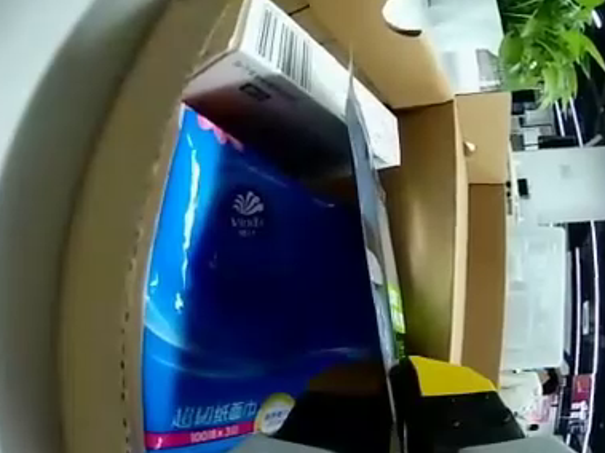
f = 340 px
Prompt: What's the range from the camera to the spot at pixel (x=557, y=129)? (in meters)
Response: It's about 4.060m away.

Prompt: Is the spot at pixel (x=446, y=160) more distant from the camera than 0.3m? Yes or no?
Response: no

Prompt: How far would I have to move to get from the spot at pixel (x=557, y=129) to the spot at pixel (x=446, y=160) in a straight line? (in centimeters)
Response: Around 571.4cm, point to point.

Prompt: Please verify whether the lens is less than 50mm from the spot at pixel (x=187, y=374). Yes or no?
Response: no

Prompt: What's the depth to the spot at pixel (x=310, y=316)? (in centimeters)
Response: Maybe 12.3cm.

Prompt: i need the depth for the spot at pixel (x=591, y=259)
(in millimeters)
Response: About 3681mm from the camera.

